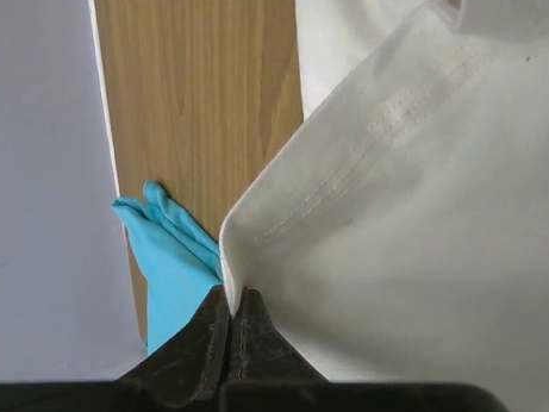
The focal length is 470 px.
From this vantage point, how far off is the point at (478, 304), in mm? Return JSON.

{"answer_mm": 143}

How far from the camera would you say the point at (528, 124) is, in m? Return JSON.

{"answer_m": 0.129}

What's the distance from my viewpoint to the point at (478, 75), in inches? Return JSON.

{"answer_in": 5.2}

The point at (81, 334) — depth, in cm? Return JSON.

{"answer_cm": 55.9}

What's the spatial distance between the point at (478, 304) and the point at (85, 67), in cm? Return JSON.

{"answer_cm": 40.5}

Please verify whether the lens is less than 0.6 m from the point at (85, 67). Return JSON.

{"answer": true}

